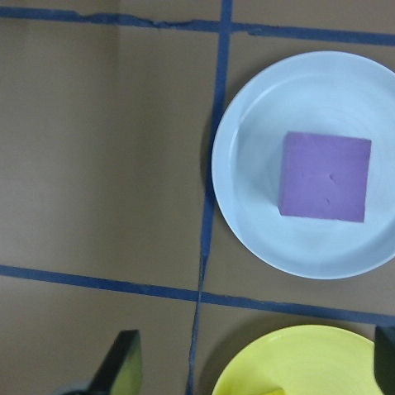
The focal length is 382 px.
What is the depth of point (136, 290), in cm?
35.8
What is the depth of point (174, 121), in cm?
34.5
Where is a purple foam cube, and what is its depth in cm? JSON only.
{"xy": [324, 176], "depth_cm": 27.2}
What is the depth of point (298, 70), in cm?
32.6
